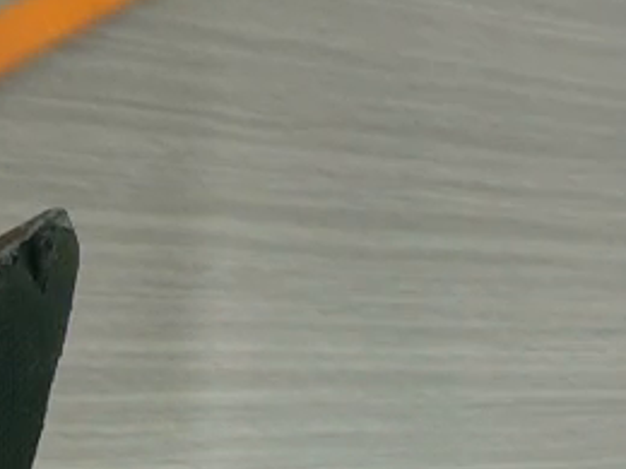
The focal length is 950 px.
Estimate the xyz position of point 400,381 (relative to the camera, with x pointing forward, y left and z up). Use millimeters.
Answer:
(396, -37, -59)

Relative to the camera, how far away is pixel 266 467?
372 millimetres

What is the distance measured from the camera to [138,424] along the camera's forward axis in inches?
14.19

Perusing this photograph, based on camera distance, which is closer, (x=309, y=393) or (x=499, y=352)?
(x=309, y=393)

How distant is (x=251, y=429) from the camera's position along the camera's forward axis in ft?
1.225

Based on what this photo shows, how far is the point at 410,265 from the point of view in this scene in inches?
16.05

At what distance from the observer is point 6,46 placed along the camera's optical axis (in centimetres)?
34.8

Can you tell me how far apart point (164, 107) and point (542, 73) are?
7.31 inches

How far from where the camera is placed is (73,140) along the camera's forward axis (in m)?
0.371

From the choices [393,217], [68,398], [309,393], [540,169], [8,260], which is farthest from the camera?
[540,169]

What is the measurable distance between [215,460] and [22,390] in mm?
243

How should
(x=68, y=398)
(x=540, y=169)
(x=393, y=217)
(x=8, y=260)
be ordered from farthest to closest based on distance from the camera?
(x=540, y=169) → (x=393, y=217) → (x=68, y=398) → (x=8, y=260)

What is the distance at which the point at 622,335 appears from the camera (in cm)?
43.6

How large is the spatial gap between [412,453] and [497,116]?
0.156m

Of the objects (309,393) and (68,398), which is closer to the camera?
(68,398)

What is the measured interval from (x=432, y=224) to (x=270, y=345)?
89 millimetres

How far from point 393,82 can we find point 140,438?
183 millimetres

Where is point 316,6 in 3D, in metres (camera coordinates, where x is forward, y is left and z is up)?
(0.416, -0.002, 0.102)

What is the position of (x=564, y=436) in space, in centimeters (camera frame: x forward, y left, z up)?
(41.6, -11.0, -8.7)

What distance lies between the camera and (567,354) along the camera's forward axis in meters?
0.424

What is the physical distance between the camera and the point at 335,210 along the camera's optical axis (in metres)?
0.401

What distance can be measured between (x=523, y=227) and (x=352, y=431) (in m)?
0.122

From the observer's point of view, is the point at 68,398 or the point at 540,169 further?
the point at 540,169
